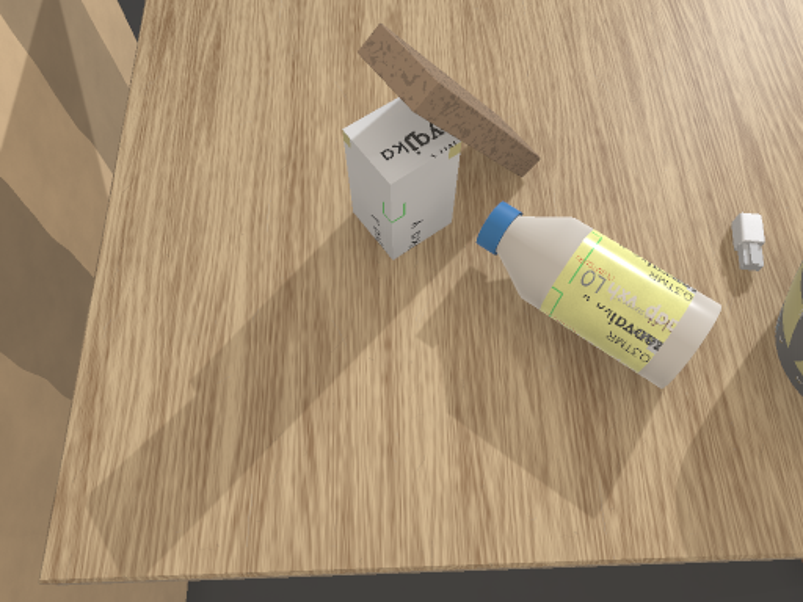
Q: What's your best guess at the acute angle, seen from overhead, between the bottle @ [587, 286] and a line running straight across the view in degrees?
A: 37
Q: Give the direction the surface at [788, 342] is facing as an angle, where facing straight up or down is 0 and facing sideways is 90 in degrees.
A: 73
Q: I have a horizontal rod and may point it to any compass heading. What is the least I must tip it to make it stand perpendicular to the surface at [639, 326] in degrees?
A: 49
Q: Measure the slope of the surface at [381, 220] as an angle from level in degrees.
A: 90
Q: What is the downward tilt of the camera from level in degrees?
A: 65
